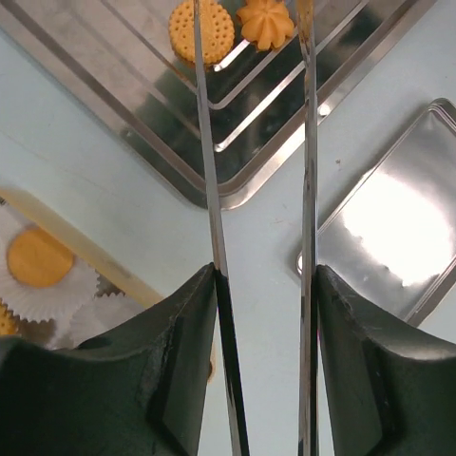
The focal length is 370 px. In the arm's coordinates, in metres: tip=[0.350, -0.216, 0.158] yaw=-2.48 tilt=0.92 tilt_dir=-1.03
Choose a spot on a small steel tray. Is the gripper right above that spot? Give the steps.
Small steel tray: pixel (409, 228)
Spot straight below the gripper: (240, 258)
Gap right in the picture ~ 0.146 m
Gap up in the picture ~ 0.025 m
Picture right, in the arm's axes = (cos(yaw), sin(yaw)) = (cos(-2.48), sin(-2.48)) = (-0.789, -0.614)
Picture up, in the arm's axes = (-sin(yaw), cos(yaw)) = (0.614, -0.789)
Move = gap right * picture right + gap up * picture up = 0.146 * (-0.789, -0.614) + 0.025 * (0.614, -0.789) = (-0.100, -0.109) m
New position = tip + move = (0.350, -0.216) + (-0.100, -0.109) = (0.250, -0.325) m
Distance to move = sqrt((-0.100)**2 + (-0.109)**2) = 0.148 m
Lined up (within 0.02 m)? 0.148 >= 0.02, so no
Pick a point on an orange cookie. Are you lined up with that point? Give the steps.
Orange cookie: pixel (268, 26)
Spot straight below the gripper: (240, 258)
Gap right in the picture ~ 0.022 m
Gap up in the picture ~ 0.179 m
Picture right, in the arm's axes = (cos(yaw), sin(yaw)) = (cos(-2.48), sin(-2.48)) = (-0.789, -0.614)
Picture up, in the arm's axes = (-sin(yaw), cos(yaw)) = (0.614, -0.789)
Move = gap right * picture right + gap up * picture up = 0.022 * (-0.789, -0.614) + 0.179 * (0.614, -0.789) = (0.093, -0.155) m
New position = tip + move = (0.350, -0.216) + (0.093, -0.155) = (0.443, -0.371) m
Distance to move = sqrt(0.093**2 + (-0.155)**2) = 0.181 m
Lined up (within 0.02 m)? 0.181 >= 0.02, so no
